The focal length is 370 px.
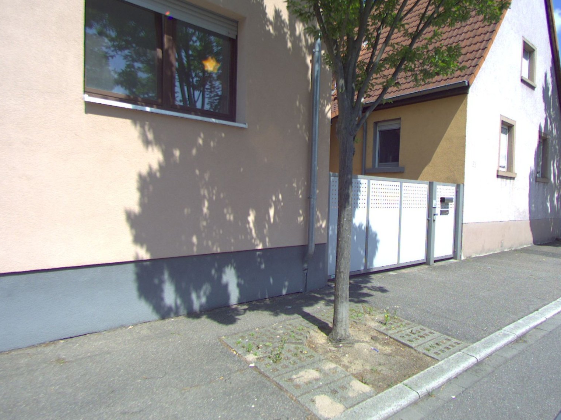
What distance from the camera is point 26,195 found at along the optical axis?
3278 mm

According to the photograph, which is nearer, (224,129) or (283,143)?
(224,129)

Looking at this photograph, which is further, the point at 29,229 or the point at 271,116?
the point at 271,116

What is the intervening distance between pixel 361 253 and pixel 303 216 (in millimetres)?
1718

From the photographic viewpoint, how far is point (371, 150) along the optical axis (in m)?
10.6

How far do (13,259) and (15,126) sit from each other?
3.58 ft

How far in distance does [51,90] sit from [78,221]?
1.16 m

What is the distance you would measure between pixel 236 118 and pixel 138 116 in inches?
51.2

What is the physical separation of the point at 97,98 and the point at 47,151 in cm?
64

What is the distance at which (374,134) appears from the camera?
10603mm

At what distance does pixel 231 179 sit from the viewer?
14.8ft

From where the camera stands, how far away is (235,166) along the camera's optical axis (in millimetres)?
4522

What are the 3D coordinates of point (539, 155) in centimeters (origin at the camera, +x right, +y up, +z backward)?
(840, 170, -1142)

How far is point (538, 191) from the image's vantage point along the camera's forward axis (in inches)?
454

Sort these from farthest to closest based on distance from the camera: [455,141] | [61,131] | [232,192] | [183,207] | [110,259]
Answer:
[455,141]
[232,192]
[183,207]
[110,259]
[61,131]

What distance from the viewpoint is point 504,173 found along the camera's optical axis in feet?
32.1

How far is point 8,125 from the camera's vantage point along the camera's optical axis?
3.18 m

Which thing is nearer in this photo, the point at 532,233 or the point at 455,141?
the point at 455,141

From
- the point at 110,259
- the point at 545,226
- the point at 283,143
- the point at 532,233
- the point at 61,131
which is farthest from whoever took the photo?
the point at 545,226

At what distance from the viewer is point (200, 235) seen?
4303mm

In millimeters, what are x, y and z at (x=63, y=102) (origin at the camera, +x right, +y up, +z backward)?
(-1962, 939, -3402)

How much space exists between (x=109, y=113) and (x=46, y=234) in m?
1.23

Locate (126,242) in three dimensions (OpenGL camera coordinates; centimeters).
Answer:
(-156, -32, -380)
